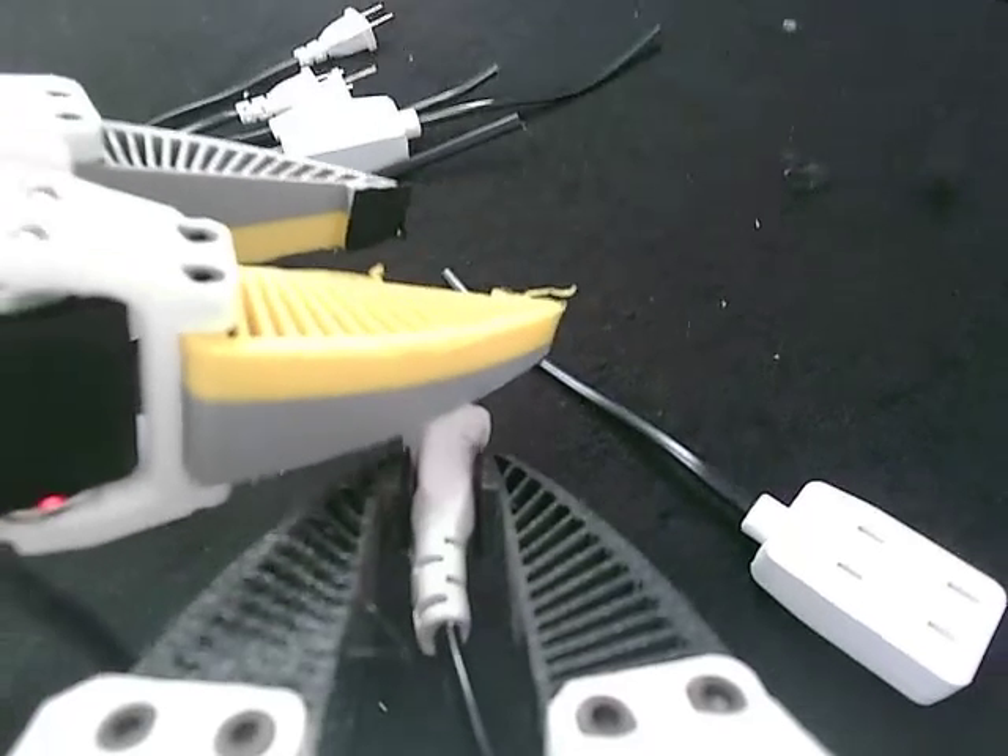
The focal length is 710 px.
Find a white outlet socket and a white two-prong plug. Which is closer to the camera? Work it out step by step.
White outlet socket: pixel (874, 588), depth: about 16.3 cm
White two-prong plug: pixel (443, 537), depth: about 11.5 cm
Comparison: 11.5 < 16.3
Closer to the camera: white two-prong plug
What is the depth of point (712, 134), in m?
0.296
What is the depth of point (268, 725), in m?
0.071
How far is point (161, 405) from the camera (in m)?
0.089
